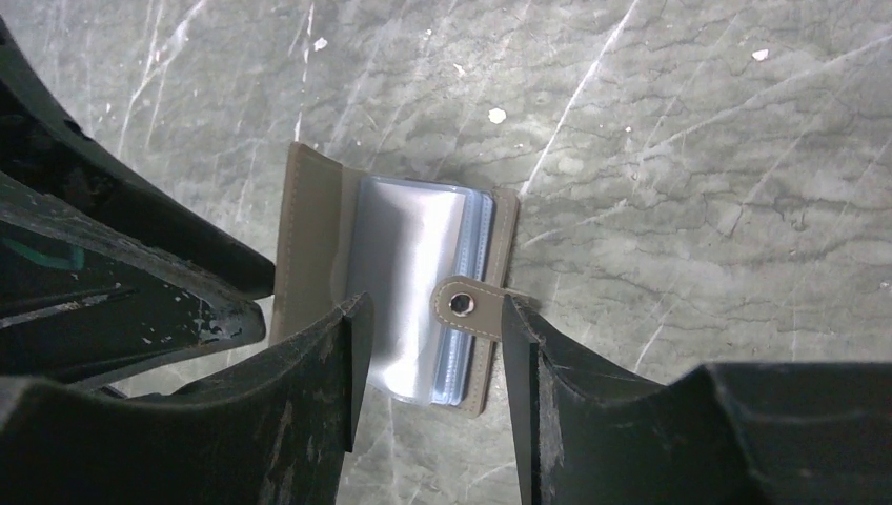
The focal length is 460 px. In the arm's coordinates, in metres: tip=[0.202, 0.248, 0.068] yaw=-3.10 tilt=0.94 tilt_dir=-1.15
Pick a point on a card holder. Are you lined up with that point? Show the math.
Card holder: at (320, 197)
Spot straight below the gripper: (493, 292)
Offset right in the picture ≈ -0.057 m
Offset up in the picture ≈ 0.039 m
Picture right, in the arm's axes = (cos(yaw), sin(yaw)) = (cos(-3.10), sin(-3.10)) = (-0.999, -0.042)
Picture up, in the arm's axes = (-sin(yaw), cos(yaw)) = (0.042, -0.999)
Move = offset right × picture right + offset up × picture up = -0.057 × (-0.999, -0.042) + 0.039 × (0.042, -0.999) = (0.059, -0.037) m
New position = tip + move = (0.202, 0.248) + (0.059, -0.037) = (0.261, 0.211) m
Length of the move = √(0.059² + (-0.037)²) = 0.070 m
Lined up (within 0.02 m)? 0.070 ≥ 0.02, so no
